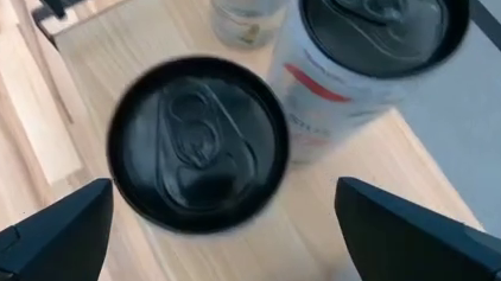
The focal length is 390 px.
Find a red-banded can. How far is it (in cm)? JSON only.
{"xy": [374, 17], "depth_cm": 12.3}
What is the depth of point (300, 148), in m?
0.20
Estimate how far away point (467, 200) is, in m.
1.19
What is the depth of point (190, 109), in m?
0.12
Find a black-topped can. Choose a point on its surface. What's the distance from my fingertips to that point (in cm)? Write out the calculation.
Where the fingertips would meet: pixel (230, 191), depth ~ 10.9 cm
Black-topped can: pixel (198, 141), depth ~ 11.5 cm
Ahead = object depth - fingertip depth = 11.5 - 10.9 = 0.6 cm
Right of the fingertips ~ -0.9 cm
Down from the fingertips ~ -1.4 cm
Distance = sqrt(ahead**2 + right**2 + down**2) = sqrt(0.6**2 + (-0.9)**2 + (-1.4)**2) = 1.8 cm
